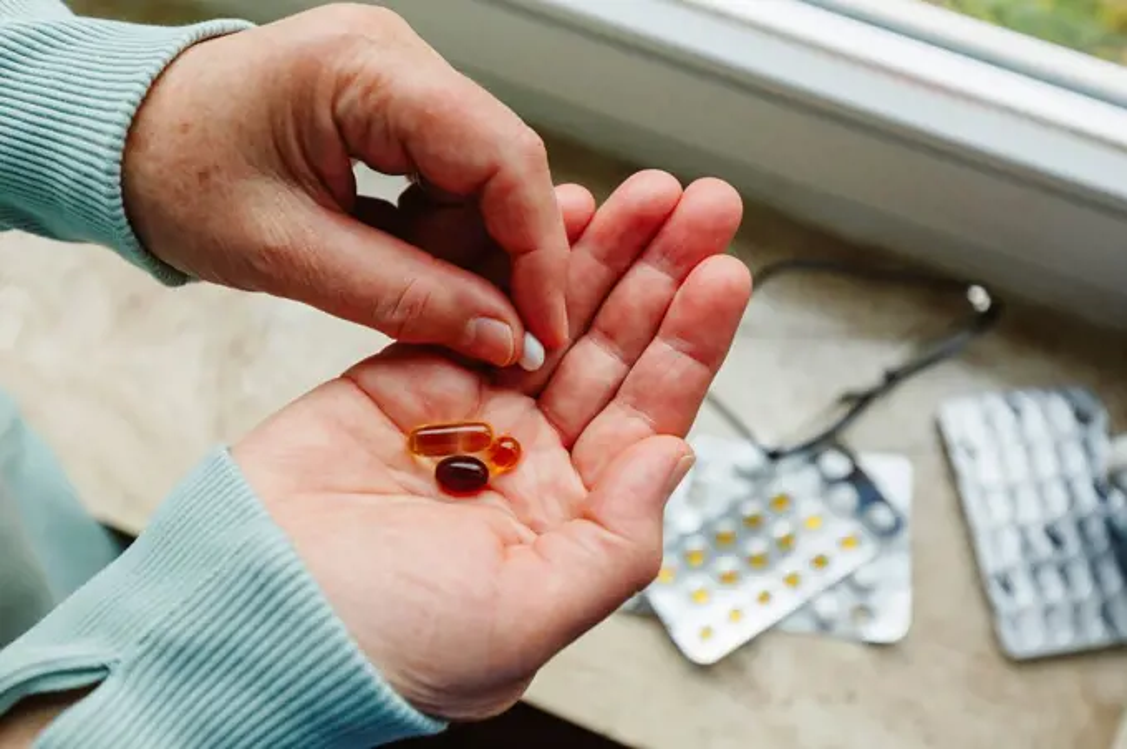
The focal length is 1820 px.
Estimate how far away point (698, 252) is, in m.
0.481
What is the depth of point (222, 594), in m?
0.426
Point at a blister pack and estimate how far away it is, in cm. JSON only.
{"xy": [756, 544], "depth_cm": 55.9}
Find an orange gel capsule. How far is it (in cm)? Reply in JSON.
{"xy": [449, 438], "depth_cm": 47.0}
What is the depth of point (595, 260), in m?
0.491
